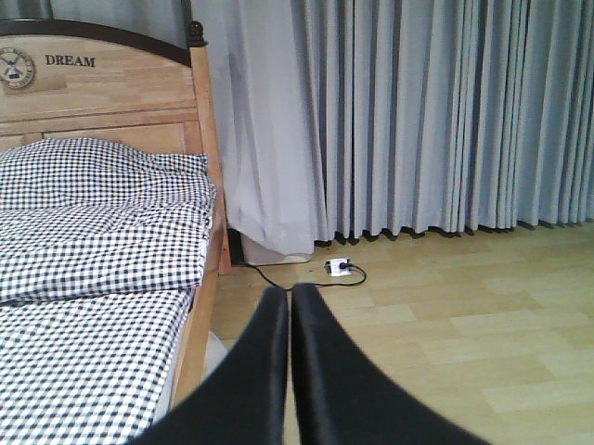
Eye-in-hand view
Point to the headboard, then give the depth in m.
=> (94, 93), 1.89 metres
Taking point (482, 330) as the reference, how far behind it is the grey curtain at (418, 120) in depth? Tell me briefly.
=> The difference in camera distance, the grey curtain at (418, 120) minus point (482, 330), is 0.59 metres.
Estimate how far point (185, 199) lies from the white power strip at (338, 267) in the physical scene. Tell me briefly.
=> A string stretched from the white power strip at (338, 267) to point (185, 199) would measure 0.87 metres.
